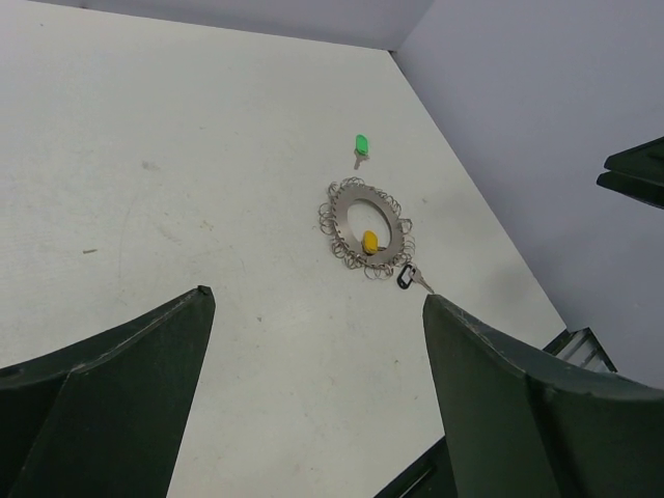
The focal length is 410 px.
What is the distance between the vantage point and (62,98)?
461 millimetres

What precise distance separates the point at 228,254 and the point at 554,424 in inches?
17.42

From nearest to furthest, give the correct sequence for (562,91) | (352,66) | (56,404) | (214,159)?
(56,404) → (214,159) → (562,91) → (352,66)

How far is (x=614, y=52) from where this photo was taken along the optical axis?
662 mm

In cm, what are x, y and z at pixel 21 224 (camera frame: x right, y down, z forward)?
(-29.1, -2.7, 38.0)

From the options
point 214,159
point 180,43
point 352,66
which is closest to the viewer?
point 214,159

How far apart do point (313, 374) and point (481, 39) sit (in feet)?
2.437

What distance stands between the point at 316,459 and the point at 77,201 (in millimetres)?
361

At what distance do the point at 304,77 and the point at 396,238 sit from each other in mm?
330

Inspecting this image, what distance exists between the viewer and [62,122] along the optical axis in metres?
0.447

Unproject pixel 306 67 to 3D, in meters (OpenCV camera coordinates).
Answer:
(-0.042, -0.333, 0.728)

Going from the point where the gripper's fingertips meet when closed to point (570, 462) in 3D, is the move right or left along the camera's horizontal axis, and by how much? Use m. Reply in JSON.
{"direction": "right", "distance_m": 0.041}

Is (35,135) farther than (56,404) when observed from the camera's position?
Yes

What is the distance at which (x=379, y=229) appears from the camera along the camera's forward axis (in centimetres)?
62.6

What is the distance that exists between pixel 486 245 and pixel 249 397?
527 millimetres

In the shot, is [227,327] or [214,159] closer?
[227,327]

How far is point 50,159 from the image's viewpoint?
422 millimetres

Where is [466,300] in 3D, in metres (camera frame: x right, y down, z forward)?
(0.219, 0.075, 0.652)

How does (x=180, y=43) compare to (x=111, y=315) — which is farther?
(x=180, y=43)

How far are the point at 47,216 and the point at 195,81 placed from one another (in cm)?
28.9

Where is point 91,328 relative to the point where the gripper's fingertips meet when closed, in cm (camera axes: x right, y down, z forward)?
(-21.2, 5.1, 22.0)

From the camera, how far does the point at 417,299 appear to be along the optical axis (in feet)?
1.961

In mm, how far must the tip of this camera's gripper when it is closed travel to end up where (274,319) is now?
328

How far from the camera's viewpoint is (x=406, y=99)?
2.813 ft

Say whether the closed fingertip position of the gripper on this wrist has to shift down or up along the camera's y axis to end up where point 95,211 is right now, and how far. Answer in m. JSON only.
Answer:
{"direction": "up", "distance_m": 0.061}

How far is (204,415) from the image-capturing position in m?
0.383

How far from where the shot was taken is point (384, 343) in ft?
1.737
